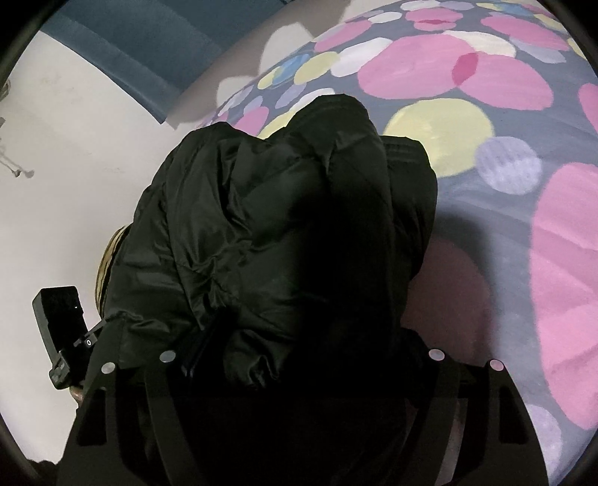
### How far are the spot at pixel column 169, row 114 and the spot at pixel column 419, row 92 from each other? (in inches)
Approx. 35.0 inches

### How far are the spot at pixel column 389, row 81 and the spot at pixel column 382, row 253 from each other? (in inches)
Approx. 7.8 inches

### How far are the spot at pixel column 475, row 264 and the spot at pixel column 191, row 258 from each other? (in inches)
Approx. 6.5 inches

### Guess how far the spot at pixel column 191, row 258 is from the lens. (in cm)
Approx. 14.2 centimeters

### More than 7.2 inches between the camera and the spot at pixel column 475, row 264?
No

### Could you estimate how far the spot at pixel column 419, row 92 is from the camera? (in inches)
Approx. 5.6 inches

